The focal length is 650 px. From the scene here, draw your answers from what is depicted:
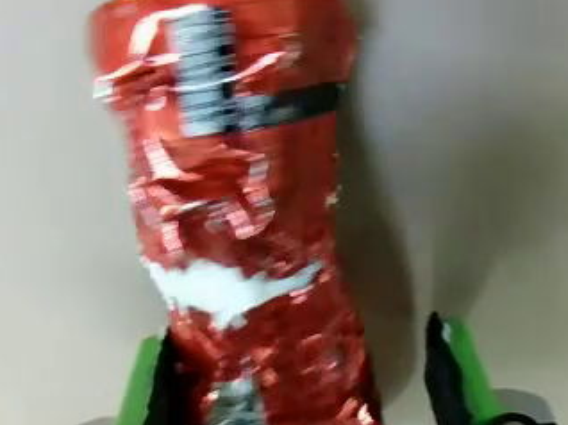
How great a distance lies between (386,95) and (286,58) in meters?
0.04

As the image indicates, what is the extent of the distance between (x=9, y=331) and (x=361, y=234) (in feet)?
0.37

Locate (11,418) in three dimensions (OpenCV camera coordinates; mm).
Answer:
(-92, 70, 199)

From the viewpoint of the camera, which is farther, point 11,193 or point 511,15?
point 11,193

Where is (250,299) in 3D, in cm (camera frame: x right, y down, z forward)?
(-0.6, 1.7, 12.5)

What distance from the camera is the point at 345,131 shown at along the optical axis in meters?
0.15

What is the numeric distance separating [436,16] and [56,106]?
97 millimetres

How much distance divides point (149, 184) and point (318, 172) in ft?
0.11

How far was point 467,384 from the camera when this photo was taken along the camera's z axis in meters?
0.12

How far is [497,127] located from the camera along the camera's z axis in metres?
0.14

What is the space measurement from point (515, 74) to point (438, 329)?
0.193ft

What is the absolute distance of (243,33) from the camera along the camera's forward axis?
111 millimetres

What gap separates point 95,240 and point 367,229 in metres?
0.07

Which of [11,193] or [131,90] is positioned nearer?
[131,90]

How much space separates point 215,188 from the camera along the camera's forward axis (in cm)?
11.8

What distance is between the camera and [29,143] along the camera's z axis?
165 mm

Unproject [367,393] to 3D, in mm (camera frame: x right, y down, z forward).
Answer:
(18, 40, 138)

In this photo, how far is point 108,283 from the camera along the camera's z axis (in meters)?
0.17

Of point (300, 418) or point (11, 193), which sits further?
point (11, 193)

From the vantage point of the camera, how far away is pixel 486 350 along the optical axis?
0.15 m

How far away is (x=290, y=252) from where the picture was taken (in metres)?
0.12
